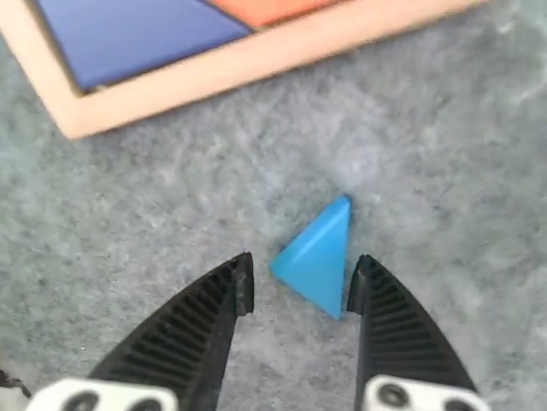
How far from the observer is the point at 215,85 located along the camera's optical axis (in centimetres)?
10.6

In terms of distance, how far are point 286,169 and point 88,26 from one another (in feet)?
0.219

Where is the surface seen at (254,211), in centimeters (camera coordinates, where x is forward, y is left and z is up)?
(13.1, 0.9, -0.2)

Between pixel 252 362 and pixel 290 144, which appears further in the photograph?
pixel 252 362

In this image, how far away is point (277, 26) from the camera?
99 mm

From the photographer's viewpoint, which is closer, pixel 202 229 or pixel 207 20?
pixel 207 20

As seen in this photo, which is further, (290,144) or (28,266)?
(28,266)

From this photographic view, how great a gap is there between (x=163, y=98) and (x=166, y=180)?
0.096 feet

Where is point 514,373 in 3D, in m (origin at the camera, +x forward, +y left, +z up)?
(0.164, -0.099, -0.071)

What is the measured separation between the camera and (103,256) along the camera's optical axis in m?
0.140

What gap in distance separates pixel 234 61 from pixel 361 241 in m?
0.074

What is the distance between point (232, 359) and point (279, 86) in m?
0.112

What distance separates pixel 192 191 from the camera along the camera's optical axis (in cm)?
12.8

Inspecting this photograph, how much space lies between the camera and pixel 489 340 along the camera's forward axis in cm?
15.6

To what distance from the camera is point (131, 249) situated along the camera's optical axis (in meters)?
0.139

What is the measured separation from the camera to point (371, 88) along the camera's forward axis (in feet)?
0.373

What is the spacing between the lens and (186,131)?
0.391 feet

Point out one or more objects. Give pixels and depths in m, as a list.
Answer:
- triangle (318, 257): 0.130 m
